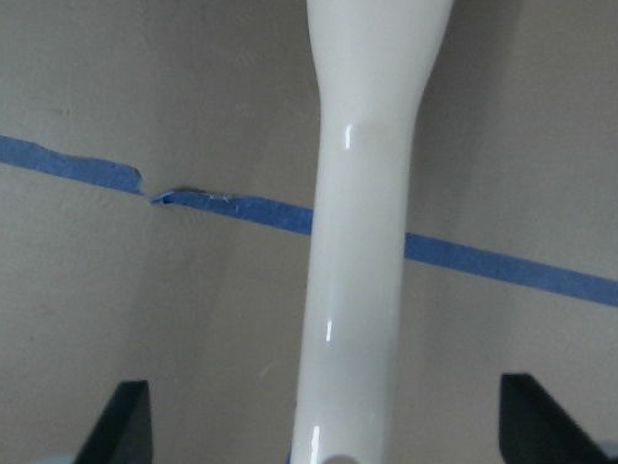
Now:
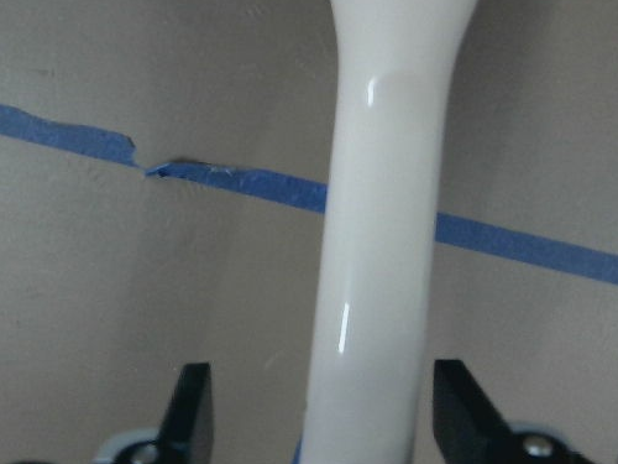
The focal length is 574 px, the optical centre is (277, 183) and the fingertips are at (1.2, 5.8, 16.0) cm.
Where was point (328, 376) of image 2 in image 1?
[315, 377]
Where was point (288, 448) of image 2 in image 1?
[281, 452]
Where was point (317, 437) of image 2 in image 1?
[305, 431]
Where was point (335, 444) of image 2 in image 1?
[322, 436]
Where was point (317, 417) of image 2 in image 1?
[305, 414]
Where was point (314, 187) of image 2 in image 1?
[303, 212]
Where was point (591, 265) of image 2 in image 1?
[551, 280]
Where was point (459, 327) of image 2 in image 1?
[437, 337]
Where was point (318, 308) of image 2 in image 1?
[305, 319]
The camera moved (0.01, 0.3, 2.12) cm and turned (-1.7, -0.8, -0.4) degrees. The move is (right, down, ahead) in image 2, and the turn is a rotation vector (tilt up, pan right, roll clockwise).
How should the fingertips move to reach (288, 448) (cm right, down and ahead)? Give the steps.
Same point in image 1: (281, 452)
Lens distortion: small
Without the rotation = (281, 452) rotated by (1.7, 0.8, 0.4) degrees = (287, 432)
Parallax in y = 432 - 448 = -16 px
Pixels from centre = 432 - 183 = 249 px
Depth = (focal length × move down - pixels from centre × move ahead) / parallax = (574 × 0.3 - 249 × 2.12) / (-16) = (172.2 - 527.88) / (-16) = -355.68 / (-16) = 22.2 cm
Right of the camera = (x - centre x) × depth / focal length = (288 - 277) × 22.2 / 574 = 0.4 cm
Down from the camera = (y - centre y) × depth / focal length = (448 - 183) × 22.2 / 574 = 10.2 cm
Offset = (right, down, depth) - fingertips = (0.4, 10.2, 22.2) - (1.2, 5.8, 16.0) = (-0.8, 4.4, 6.2) cm
Between the fingers? no
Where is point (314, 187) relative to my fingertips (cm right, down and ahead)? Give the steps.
Same point in image 1: (303, 212)
Lens distortion: small
Without the rotation = (303, 212) rotated by (1.7, 0.8, 0.4) degrees = (311, 195)
Parallax in y = 195 - 187 = 8 px, too small to triangulate
Depth ≈ 18.4 cm
Right of the camera = (x - centre x) × depth / focal length = (314 - 277) × 18.4 / 574 = 1.2 cm
Down from the camera = (y - centre y) × depth / focal length = (187 - 183) × 18.4 / 574 = 0.1 cm
Offset = (right, down, depth) - fingertips = (1.2, 0.1, 18.4) - (1.2, 5.8, 16.0) = (0.0, -5.7, 2.4) cm
Between the fingers? no
